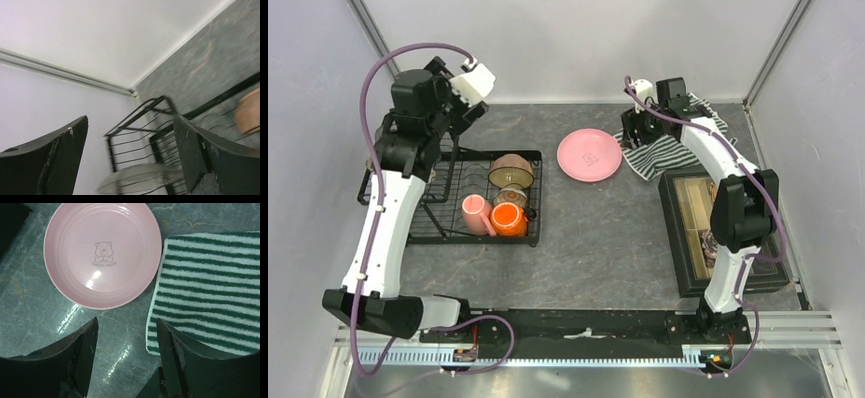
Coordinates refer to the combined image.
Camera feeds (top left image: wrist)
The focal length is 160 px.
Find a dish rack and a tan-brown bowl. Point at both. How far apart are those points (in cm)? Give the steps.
Dish rack: pixel (135, 138), depth ≈ 61.7 cm
Tan-brown bowl: pixel (248, 116), depth ≈ 29.7 cm
Gap across the image ≈ 24.4 cm
Depth gap = 61.7 - 29.7 = 32.0 cm
Straight-line distance = √(gap across the image² + depth gap²) = √(24.4² + 32.0²) = 40.2 cm
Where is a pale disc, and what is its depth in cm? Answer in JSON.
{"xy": [138, 176], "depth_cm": 23.3}
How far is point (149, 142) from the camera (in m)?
0.552
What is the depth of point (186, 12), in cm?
50.5
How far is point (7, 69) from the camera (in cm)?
45.4
